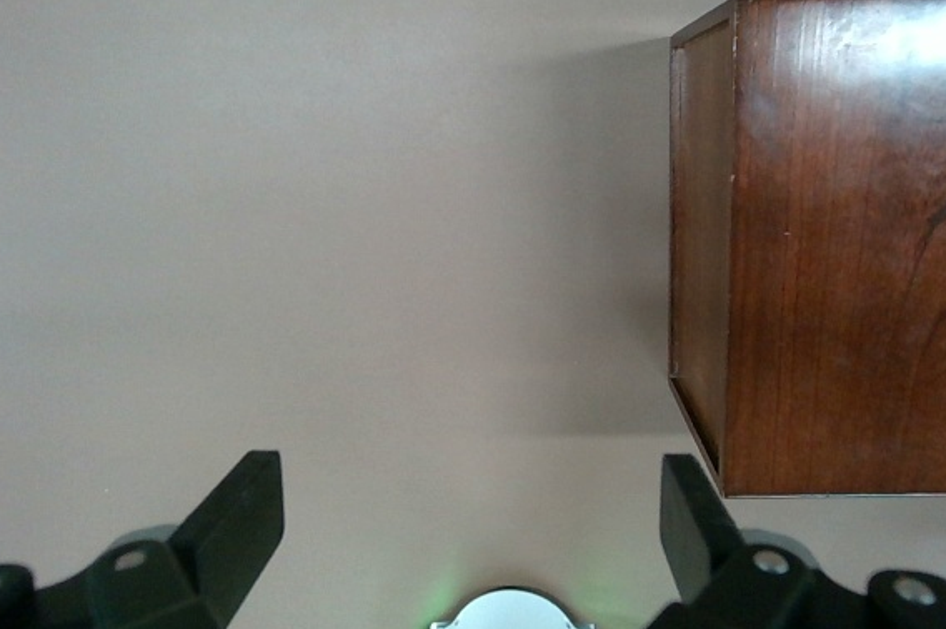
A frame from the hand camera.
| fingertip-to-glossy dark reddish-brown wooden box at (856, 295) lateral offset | 0.241 m to the right. |
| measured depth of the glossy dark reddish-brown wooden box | 0.430 m. |
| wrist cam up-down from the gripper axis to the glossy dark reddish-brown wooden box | 0.004 m up. |
